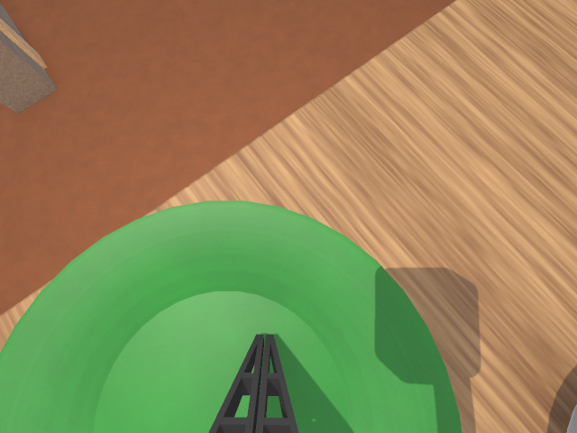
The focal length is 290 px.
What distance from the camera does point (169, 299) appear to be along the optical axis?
152 mm

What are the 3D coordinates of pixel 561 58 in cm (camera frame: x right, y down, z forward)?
(17.9, -10.4, 19.1)

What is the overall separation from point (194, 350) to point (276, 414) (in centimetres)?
5.1

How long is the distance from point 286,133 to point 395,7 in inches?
62.33

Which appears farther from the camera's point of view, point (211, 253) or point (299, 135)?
point (299, 135)

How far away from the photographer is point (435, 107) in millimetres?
183

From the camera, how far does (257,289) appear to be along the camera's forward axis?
15.3cm

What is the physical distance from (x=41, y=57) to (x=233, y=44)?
0.881 meters

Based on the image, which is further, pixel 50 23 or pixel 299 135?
pixel 50 23

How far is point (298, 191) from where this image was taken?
0.171 m

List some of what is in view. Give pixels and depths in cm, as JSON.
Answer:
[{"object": "plate", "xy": [197, 318], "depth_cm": 15.1}]

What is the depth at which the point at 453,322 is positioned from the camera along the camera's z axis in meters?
0.152

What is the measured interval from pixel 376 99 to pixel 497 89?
7.8cm

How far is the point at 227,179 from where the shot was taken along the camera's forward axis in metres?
0.174

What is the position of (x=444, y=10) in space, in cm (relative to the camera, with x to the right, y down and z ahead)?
(10.8, -14.3, 20.2)

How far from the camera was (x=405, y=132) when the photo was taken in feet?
0.589

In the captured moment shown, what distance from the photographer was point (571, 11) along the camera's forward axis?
0.656ft

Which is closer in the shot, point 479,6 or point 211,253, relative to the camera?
point 211,253
